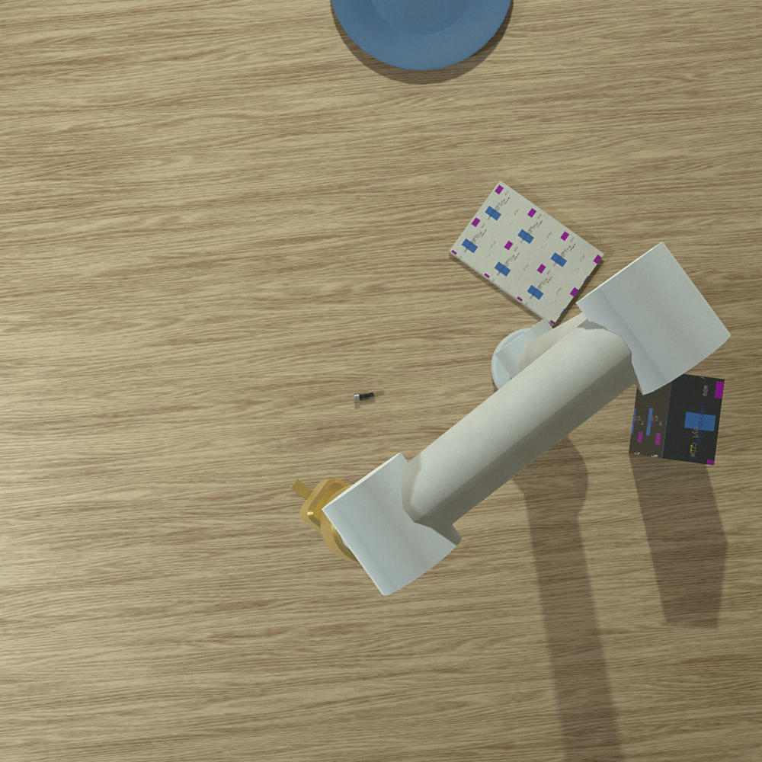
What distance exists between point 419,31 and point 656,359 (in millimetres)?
866

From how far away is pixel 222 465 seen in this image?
1.47 meters

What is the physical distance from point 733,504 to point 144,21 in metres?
1.06

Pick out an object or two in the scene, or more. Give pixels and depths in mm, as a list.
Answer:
- box [679,420]: 1282 mm

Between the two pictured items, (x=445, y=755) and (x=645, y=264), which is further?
(x=445, y=755)

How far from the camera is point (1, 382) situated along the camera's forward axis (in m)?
1.48

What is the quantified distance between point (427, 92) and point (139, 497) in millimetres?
693

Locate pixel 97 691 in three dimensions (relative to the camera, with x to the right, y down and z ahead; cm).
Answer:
(-39.0, 42.8, 146.2)

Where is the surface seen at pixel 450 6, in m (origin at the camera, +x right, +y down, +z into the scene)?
(0.097, -0.524, 1.483)

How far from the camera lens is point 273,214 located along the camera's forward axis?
1480 millimetres

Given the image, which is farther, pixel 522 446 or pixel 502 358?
pixel 502 358

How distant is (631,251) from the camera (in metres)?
1.47

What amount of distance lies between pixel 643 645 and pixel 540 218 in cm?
60.5

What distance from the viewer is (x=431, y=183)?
4.853ft

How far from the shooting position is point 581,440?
57.68 inches

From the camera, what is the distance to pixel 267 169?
1483 millimetres

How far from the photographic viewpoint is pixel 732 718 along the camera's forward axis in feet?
4.76
